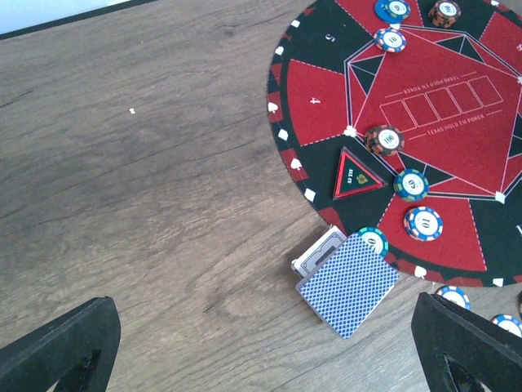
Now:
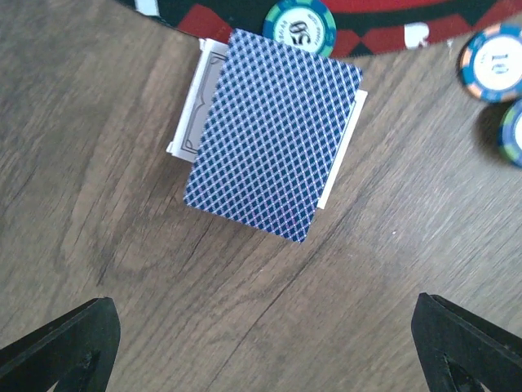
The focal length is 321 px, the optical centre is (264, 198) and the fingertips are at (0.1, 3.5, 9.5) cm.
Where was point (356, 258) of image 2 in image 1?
[355, 371]
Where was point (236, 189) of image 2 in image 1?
[326, 298]
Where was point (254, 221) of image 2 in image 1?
[327, 317]
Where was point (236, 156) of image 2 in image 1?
[333, 282]
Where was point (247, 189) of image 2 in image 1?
[331, 300]
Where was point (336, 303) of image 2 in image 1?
out of view
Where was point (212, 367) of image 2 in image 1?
out of view
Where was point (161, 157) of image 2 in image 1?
[280, 262]
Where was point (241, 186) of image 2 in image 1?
[328, 297]
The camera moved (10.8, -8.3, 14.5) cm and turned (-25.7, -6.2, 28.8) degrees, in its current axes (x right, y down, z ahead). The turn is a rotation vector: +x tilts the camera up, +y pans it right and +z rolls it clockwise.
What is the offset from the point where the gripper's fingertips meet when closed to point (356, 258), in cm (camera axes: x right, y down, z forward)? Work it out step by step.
Match in image 1: (355, 371)
Lens distortion: small
Without the rotation = (355, 371) rotated by (25.7, 6.2, -28.8) degrees = (418, 154)
Shift in y = 154 - 258 = -104 px
Pixels from centre = 154 - 198 = -44 px
Depth = (focal length * move down - pixels from centre * move ahead) / shift = (321 * (-8.3) - (-44) * 14.5) / (-104) = (-2664.3 - (-638)) / (-104) = -2026.3 / (-104) = 19.5 cm
Right of the camera = (x - centre x) * depth / focal length = (356 - 264) * 19.5 / 321 = 5.6 cm
Down from the camera = (y - centre y) * depth / focal length = (258 - 198) * 19.5 / 321 = 3.6 cm
From the fingertips = (right, down, depth) - fingertips = (5.6, 3.6, 19.5) - (0.1, 3.5, 9.5) = (5.5, 0.1, 10.0) cm
Would the fingertips close on that exact spot? no
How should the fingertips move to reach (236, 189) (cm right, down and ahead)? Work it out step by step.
Match in image 1: (326, 298)
Lens distortion: small
Without the rotation = (326, 298) rotated by (25.7, 6.2, -28.8) degrees = (366, 105)
Shift in x = 366 - 236 = 130 px
Pixels from centre = 366 - 264 = 102 px
Depth = (focal length * move right - pixels from centre * move ahead) / shift = (321 * 10.8 - 102 * 14.5) / 130 = (3466.8 - 1479) / 130 = 1987.8 / 130 = 15.3 cm
Right of the camera = (x - centre x) * depth / focal length = (236 - 264) * 15.3 / 321 = -1.3 cm
Down from the camera = (y - centre y) * depth / focal length = (189 - 198) * 15.3 / 321 = -0.4 cm
From the fingertips = (right, down, depth) - fingertips = (-1.3, -0.4, 15.3) - (0.1, 3.5, 9.5) = (-1.4, -3.9, 5.8) cm
Would the fingertips close on that exact spot? no
